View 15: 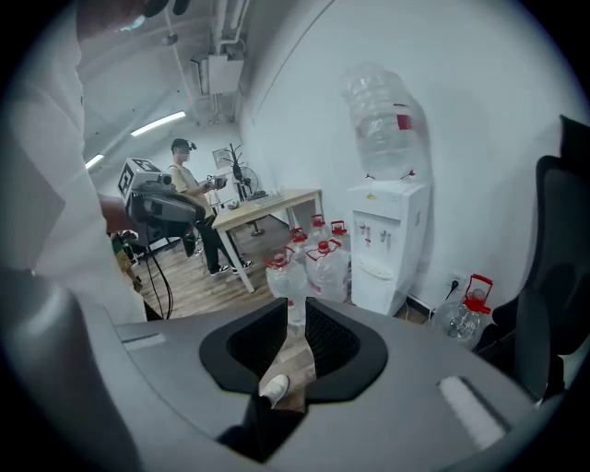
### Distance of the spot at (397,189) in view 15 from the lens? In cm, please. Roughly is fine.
43 centimetres

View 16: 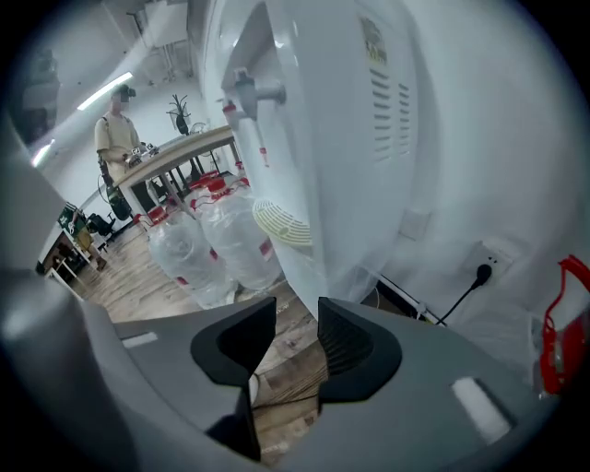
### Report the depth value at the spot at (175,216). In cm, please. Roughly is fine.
44 centimetres

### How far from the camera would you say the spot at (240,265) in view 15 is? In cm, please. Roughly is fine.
118 centimetres

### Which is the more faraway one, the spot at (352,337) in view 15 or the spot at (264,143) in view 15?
the spot at (264,143) in view 15

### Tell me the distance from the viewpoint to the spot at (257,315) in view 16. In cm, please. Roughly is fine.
7 centimetres

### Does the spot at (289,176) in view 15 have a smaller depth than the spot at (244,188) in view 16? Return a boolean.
false

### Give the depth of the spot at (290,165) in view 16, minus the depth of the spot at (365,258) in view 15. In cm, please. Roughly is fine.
-52 centimetres

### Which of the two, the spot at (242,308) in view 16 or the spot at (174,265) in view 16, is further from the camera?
the spot at (174,265) in view 16

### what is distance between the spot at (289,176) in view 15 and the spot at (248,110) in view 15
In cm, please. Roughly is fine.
201 centimetres

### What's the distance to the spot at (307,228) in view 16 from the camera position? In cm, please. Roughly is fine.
22 centimetres

